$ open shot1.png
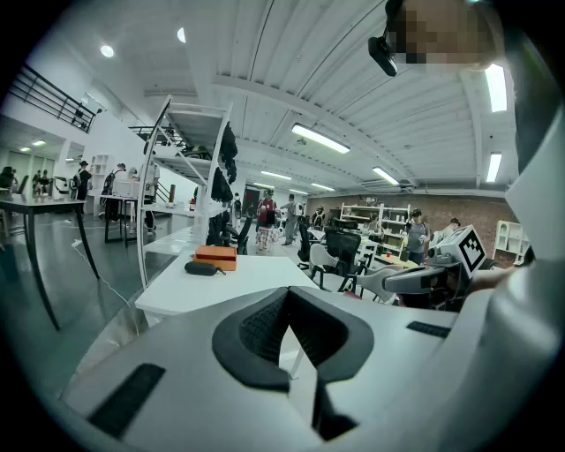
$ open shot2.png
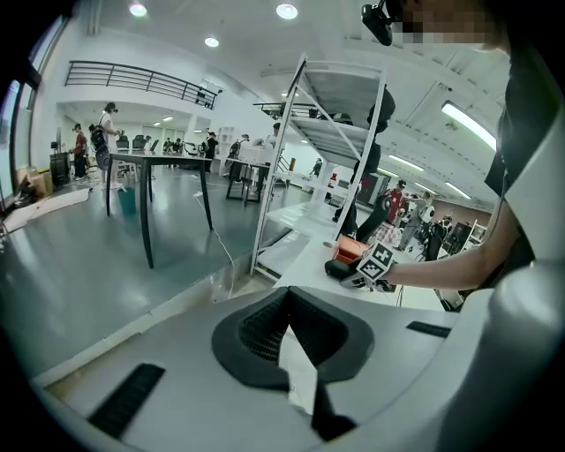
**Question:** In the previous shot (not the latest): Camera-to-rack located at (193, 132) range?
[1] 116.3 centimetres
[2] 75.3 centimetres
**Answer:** 1

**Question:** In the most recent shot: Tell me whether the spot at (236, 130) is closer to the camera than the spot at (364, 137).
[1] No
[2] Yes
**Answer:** 1

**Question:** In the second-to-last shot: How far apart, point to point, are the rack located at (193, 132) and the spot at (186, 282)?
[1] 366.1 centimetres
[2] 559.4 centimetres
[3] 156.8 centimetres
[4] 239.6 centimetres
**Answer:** 3

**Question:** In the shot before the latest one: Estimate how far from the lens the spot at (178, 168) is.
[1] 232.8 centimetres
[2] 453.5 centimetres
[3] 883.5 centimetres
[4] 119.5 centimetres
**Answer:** 4

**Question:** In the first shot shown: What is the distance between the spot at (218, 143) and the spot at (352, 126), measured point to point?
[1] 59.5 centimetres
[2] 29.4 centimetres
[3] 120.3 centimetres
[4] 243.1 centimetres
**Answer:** 4

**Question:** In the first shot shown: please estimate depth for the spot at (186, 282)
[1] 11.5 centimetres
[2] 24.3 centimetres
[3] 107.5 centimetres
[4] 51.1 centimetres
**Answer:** 4

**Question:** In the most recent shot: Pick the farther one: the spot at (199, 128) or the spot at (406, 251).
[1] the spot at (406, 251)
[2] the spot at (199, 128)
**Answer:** 2

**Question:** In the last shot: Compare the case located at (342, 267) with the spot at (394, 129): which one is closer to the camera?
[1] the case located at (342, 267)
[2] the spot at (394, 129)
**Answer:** 1

